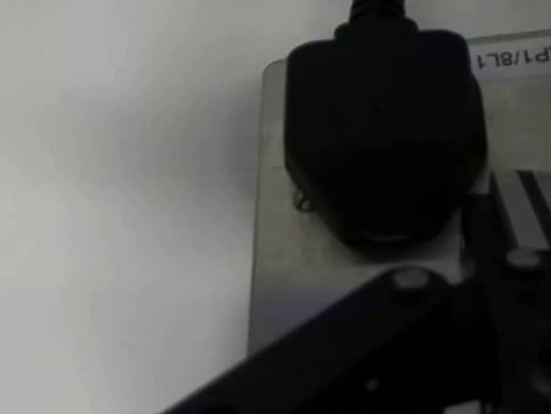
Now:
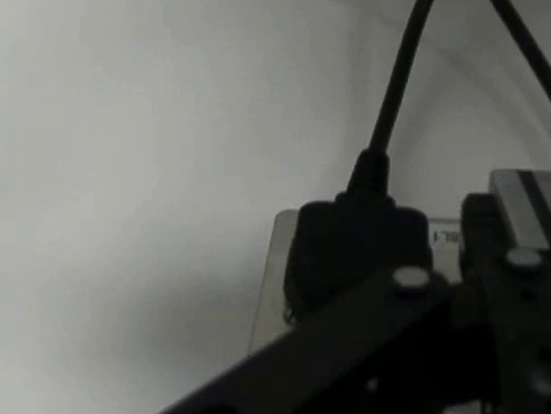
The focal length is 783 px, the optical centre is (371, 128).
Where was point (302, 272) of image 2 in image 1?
[301, 146]
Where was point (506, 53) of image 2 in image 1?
out of view
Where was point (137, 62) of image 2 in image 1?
out of view
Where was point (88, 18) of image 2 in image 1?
out of view
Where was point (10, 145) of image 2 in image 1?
out of view
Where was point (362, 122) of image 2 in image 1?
out of view
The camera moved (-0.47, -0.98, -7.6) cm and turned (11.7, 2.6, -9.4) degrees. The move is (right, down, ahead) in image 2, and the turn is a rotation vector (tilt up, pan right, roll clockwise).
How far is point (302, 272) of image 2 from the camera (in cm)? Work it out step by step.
In image 1: (301, 146)
Lens distortion: small
Corrected for the turn = (301, 146) rotated by (-11.7, -2.6, 9.4) degrees = (247, 294)
Parallax in x = 247 − 302 = -55 px
Pixels from centre = 247 − 371 = -124 px
Depth = (focal length × move right − pixels from centre × move ahead) / parallax = (783 × (-0.47) − (-124) × (-7.6)) / (-55) = (-368.01 − 942.4) / (-55) = -1310.41 / (-55) = 23.8 cm
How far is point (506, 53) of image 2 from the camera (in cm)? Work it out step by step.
In image 1: out of view, so can't triangulate
Depth by eye ≈ 34.9 cm
